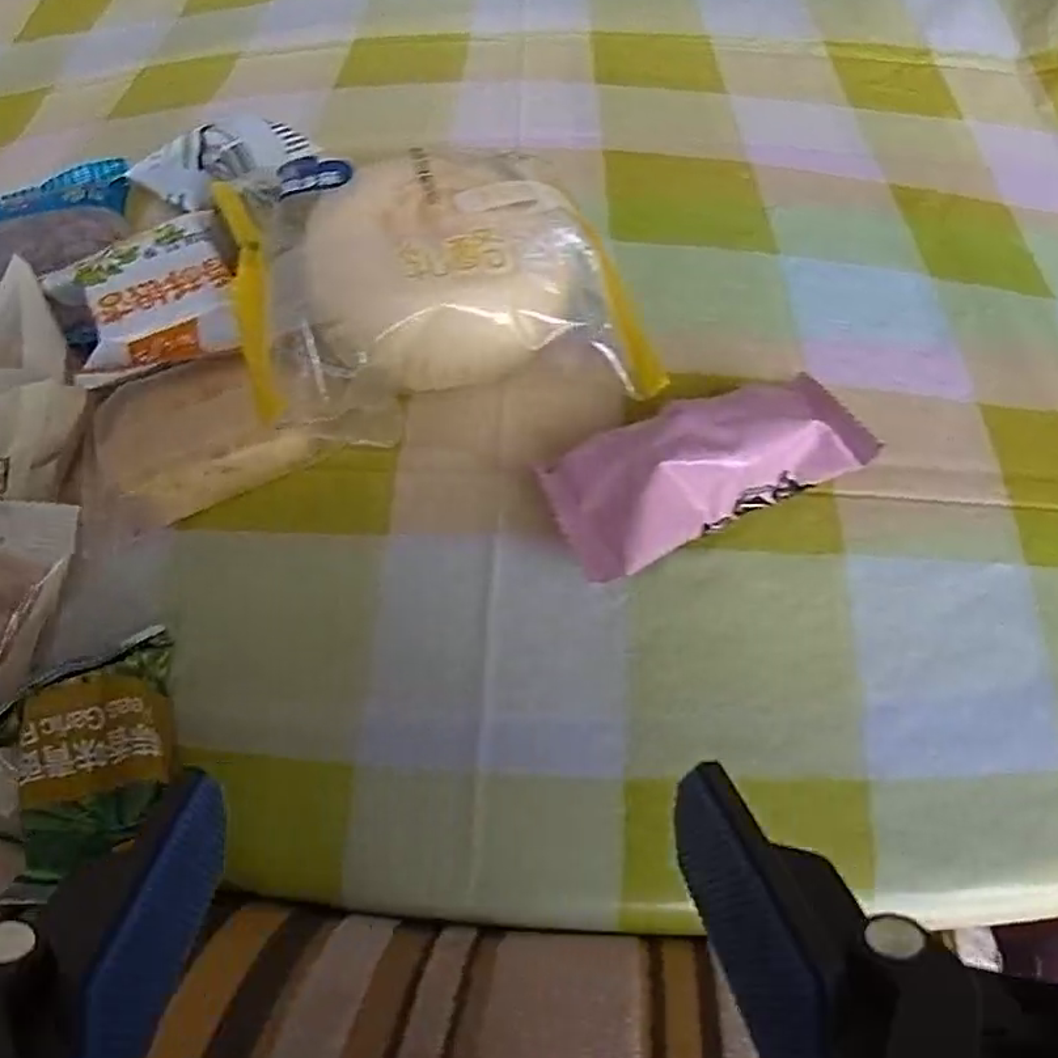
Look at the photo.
Q: Compared to the green garlic packet located at <91, 752>, is the pink packet located at <706, 490> more to the left or to the right in this photo?
A: right
Q: Which horizontal direction does the orange-and-white packet located at <169, 307> take toward the pink packet located at <706, 490> in this image, right or left?
A: right
Q: Does the pink packet located at <706, 490> come in wider than 0.05 m? (yes/no)
A: No
Q: In image coordinates, must the pink packet located at <706, 490> move up or down to reach the green garlic packet located at <91, 752>?
A: down
